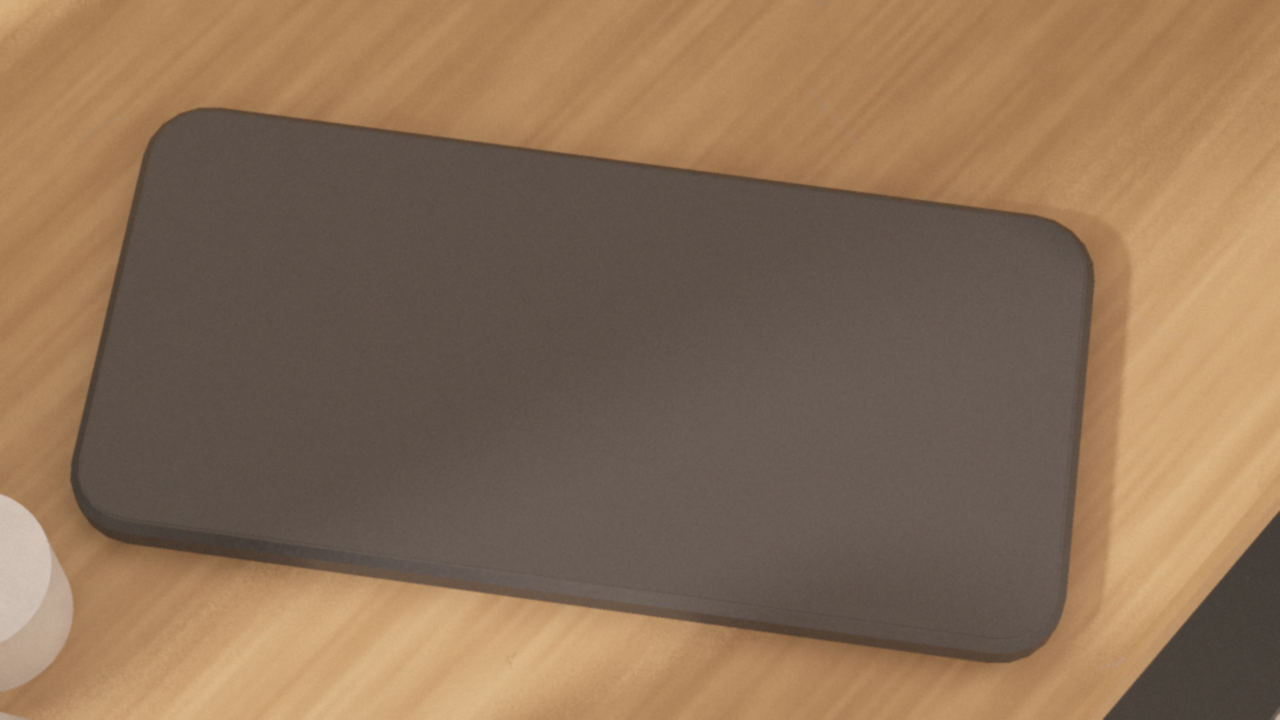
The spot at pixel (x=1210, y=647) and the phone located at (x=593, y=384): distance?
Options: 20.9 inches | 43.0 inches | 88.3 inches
20.9 inches

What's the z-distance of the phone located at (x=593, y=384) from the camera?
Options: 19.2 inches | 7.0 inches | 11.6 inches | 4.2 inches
19.2 inches

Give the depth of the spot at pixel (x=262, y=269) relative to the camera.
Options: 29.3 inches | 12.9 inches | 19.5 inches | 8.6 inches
19.5 inches

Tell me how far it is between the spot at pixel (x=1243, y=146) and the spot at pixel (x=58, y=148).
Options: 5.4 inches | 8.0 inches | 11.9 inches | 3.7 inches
8.0 inches

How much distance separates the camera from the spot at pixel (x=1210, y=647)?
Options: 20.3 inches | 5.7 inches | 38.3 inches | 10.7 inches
38.3 inches

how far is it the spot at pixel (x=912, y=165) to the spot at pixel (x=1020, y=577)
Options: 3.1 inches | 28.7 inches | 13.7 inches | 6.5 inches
3.1 inches

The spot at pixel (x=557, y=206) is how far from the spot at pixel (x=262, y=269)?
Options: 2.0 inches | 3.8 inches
2.0 inches

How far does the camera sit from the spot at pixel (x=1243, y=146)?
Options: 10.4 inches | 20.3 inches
20.3 inches

